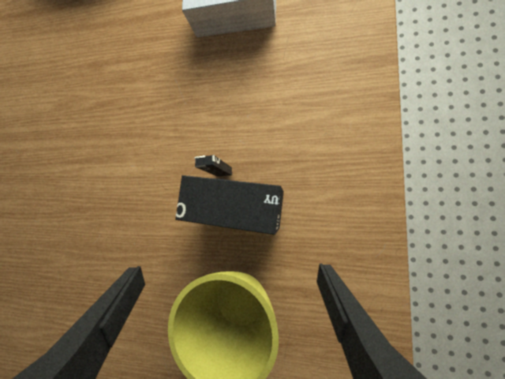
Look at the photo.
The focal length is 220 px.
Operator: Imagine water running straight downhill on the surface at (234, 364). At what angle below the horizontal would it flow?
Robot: 76 degrees
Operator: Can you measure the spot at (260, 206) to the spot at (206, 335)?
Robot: 0.12 metres
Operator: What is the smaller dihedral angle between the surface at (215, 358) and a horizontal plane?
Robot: 76 degrees
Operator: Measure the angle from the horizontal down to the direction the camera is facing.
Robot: 78 degrees
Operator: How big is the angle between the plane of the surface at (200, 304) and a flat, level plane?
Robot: 74 degrees
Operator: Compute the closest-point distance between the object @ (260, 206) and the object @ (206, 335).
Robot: 0.03 metres
